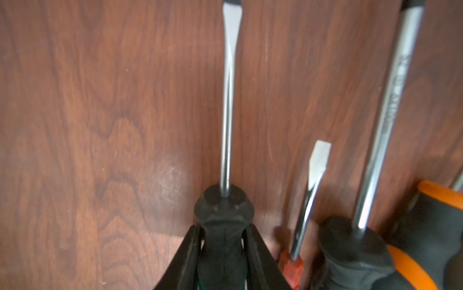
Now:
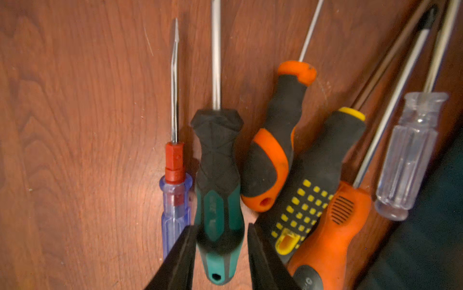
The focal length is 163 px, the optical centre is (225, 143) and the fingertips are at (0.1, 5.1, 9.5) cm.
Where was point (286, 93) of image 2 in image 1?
[440, 223]
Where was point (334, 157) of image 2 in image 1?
out of view
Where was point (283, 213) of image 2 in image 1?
out of view
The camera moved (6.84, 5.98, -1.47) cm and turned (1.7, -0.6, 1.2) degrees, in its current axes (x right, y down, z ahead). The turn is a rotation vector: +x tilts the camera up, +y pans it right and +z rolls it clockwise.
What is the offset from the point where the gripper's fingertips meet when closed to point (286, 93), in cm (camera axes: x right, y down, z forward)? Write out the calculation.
Same point in image 1: (440, 223)
Lens distortion: small
With the camera's turn undone = (440, 223) rotated by (-1.7, 0.6, -1.2) degrees = (450, 226)
Disparity in x = 450 - 286 = 164 px
Pixels from centre = 450 - 225 = 225 px
Depth = (focal length × move right - pixels from centre × move ahead) / disparity = (163 × 6.84 - 225 × (-1.47)) / 164 = (1114.92 - (-330.75)) / 164 = 1445.67 / 164 = 8.8 cm
Right of the camera ≈ 3.3 cm
Down from the camera ≈ -2.5 cm
From the fingertips = (right, down, depth) - fingertips = (3.3, -2.5, 8.8) - (0.1, 5.1, 9.5) = (3.2, -7.6, -0.7) cm
Is that point where the fingertips would close? no
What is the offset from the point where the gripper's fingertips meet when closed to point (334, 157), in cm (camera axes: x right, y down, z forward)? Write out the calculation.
Same point in image 1: out of view, so can't triangulate
Depth by eye ≈ 9.2 cm
Right of the camera = (x - centre x) × depth / focal length = (334 - 225) × 9.2 / 163 = 6.2 cm
Down from the camera = (y - centre y) × depth / focal length = (157 - 143) × 9.2 / 163 = 0.8 cm
From the fingertips = (right, down, depth) - fingertips = (6.2, 0.8, 9.2) - (0.1, 5.1, 9.5) = (6.1, -4.3, -0.3) cm
Is that point where the fingertips would close? no
